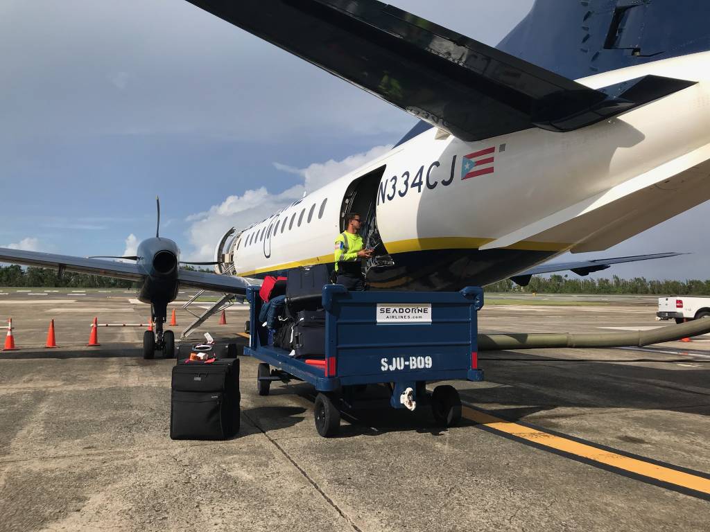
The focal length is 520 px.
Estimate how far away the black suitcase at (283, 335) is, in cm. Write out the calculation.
Opposite edges: (287, 321), (285, 350)
Actual size ≈ 37.5 cm
Size in the image = sqrt((287 - 285)^2 + (350 - 321)^2) = 29 px
Depth = focal length * actual size / size in the image = 520 * 37.5 / 29 = 672.4 cm
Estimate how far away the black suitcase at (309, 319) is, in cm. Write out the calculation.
Opposite edges: (298, 318), (324, 317)
Actual size ≈ 29.4 cm
Size in the image = sqrt((324 - 298)^2 + (318 - 317)^2) = 26 px
Depth = focal length * actual size / size in the image = 520 * 29.4 / 26 = 588.0 cm
